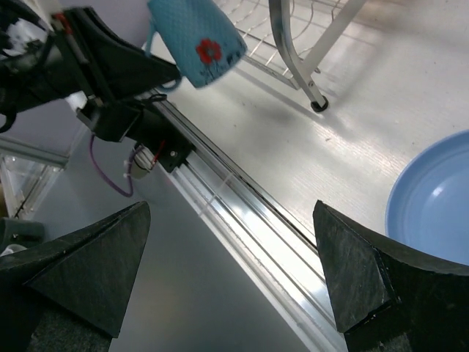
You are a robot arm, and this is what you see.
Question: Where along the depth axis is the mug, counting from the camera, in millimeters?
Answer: 302 mm

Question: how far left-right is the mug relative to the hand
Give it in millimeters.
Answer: 32 mm to the left

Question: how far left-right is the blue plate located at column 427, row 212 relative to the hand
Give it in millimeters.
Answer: 203 mm to the right

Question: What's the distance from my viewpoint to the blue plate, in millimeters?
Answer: 302 mm

